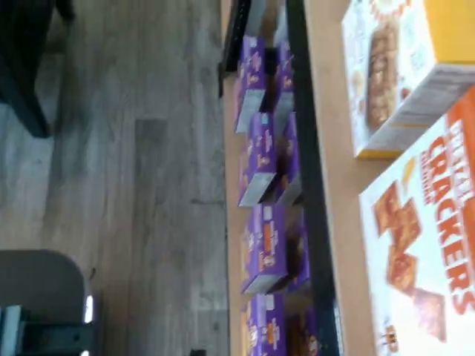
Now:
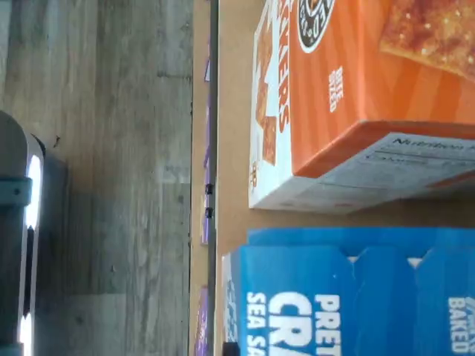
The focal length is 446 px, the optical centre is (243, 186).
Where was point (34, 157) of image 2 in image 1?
[88, 300]
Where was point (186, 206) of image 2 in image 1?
[223, 335]
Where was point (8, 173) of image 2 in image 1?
[65, 319]
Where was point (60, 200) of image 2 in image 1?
[94, 335]
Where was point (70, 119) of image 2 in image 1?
[107, 250]
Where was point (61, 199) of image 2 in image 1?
[95, 334]
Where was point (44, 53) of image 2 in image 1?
[83, 187]
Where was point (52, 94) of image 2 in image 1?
[89, 226]
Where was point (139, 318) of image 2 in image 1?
out of view
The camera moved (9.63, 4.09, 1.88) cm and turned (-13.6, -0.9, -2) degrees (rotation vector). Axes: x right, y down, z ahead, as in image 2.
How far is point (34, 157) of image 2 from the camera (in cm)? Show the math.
Same point in image 1: (88, 300)
Lens distortion: small
With the camera's turn undone = (88, 300) rotated by (13.6, 0.9, 2) degrees = (98, 186)
Parallax in x = 98 - 34 = 64 px
Pixels from centre = 98 - 243 = -145 px
Depth = (focal length × move right - pixels from centre × move ahead) / parallax = (446 × 9.63 - (-145) × 1.88) / 64 = (4294.98 - (-272.6)) / 64 = 4567.58 / 64 = 71.4 cm
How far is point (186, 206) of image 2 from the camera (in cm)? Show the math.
Same point in image 1: (223, 335)
Lens distortion: small
With the camera's turn undone = (223, 335) rotated by (13.6, 0.9, 2) degrees = (228, 223)
Parallax in x = 228 - 186 = 42 px
Pixels from centre = 228 - 243 = -15 px
Depth = (focal length × move right - pixels from centre × move ahead) / parallax = (446 × 9.63 - (-15) × 1.88) / 42 = (4294.98 - (-28.2)) / 42 = 4323.18 / 42 = 102.9 cm
